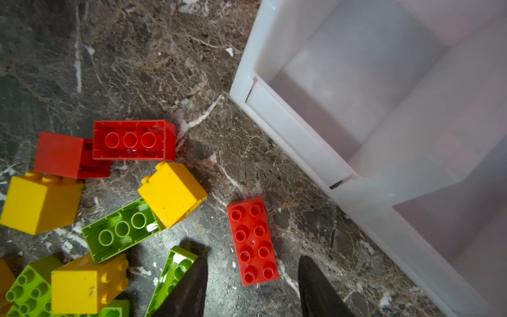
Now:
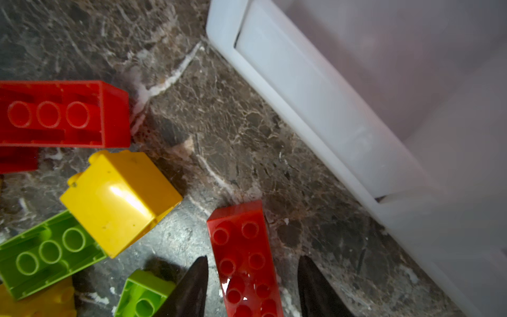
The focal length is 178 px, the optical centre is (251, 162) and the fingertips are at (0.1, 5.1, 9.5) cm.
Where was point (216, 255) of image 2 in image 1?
[233, 229]
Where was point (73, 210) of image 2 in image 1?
[145, 197]
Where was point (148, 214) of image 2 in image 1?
[193, 198]
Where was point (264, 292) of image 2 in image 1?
[265, 254]
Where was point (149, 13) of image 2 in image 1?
[190, 77]
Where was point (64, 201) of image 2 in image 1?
[140, 192]
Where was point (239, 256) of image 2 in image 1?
[248, 229]
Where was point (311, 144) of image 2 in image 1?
[292, 157]
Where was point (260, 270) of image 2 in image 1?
[262, 238]
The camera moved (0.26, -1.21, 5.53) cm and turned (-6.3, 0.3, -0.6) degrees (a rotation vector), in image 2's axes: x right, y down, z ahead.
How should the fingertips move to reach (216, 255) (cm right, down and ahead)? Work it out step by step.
Same point in image 1: (233, 229)
Lens distortion: small
With the camera's turn undone = (233, 229) rotated by (6.3, -0.3, 0.6) degrees = (232, 207)
Disparity in y = 207 - 255 = -48 px
Pixels from centre = 207 - 162 = 45 px
Depth = (focal length * move down - pixels from centre * move ahead) / disparity = (178 * (-1.21) - 45 * 5.53) / (-48) = (-215.38 - 248.85) / (-48) = -464.23 / (-48) = 9.7 cm
Right of the camera ≈ -1.9 cm
Down from the camera ≈ 4.7 cm
Offset = (right, down, depth) - fingertips = (-1.9, 4.7, 9.7) - (0.1, 5.1, 9.5) = (-2.0, -0.4, 0.2) cm
Between the fingers? yes
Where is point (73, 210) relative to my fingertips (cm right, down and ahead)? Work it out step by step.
Same point in image 1: (145, 197)
Lens distortion: small
With the camera's turn undone = (145, 197) rotated by (6.3, -0.3, 0.6) degrees = (145, 176)
Disparity in x = 145 - 73 = 72 px
Pixels from centre = 145 - 251 = -106 px
Depth = (focal length * move right - pixels from centre * move ahead) / disparity = (178 * 0.26 - (-106) * 5.53) / 72 = (46.28 - (-586.18)) / 72 = 632.46 / 72 = 8.8 cm
Right of the camera ≈ -8.8 cm
Down from the camera ≈ 2.2 cm
Offset = (right, down, depth) - fingertips = (-8.8, 2.2, 8.8) - (0.1, 5.1, 9.5) = (-8.9, -2.9, -0.7) cm
Between the fingers? no
